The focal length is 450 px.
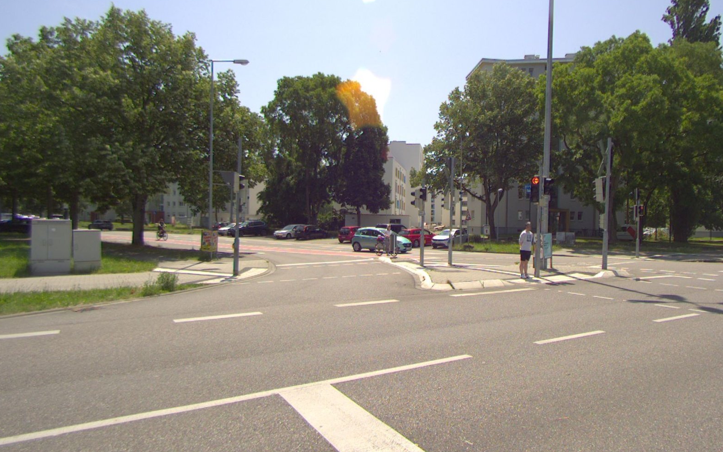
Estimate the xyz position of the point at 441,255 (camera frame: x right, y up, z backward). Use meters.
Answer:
(4.00, -1.44, -22.37)

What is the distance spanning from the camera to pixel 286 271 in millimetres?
15016

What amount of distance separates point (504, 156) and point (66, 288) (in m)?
38.3

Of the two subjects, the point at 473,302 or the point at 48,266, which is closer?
the point at 473,302

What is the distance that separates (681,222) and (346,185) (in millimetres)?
41923

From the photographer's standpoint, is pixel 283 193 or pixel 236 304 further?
pixel 283 193

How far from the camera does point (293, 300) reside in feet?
29.7

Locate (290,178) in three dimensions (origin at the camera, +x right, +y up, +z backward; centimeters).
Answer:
(-974, 635, -6299)

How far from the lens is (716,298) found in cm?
934

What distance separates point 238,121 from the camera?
24.9m

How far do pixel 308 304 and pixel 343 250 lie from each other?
57.4 feet

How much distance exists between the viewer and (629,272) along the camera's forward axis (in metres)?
14.3

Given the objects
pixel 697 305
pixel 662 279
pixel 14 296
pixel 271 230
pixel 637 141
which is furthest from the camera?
pixel 271 230

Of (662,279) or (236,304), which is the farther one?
(662,279)

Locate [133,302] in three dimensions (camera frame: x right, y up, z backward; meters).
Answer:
(-4.30, -1.40, -8.83)

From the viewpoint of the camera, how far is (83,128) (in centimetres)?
2053

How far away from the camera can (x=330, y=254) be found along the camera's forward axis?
2268 cm

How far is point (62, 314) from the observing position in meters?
7.81

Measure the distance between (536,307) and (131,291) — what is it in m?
8.49

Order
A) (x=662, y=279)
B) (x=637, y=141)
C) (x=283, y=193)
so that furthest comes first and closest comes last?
(x=283, y=193), (x=637, y=141), (x=662, y=279)

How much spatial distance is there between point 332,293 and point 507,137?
137ft

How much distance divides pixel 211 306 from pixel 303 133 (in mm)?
54863

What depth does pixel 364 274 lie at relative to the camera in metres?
14.2
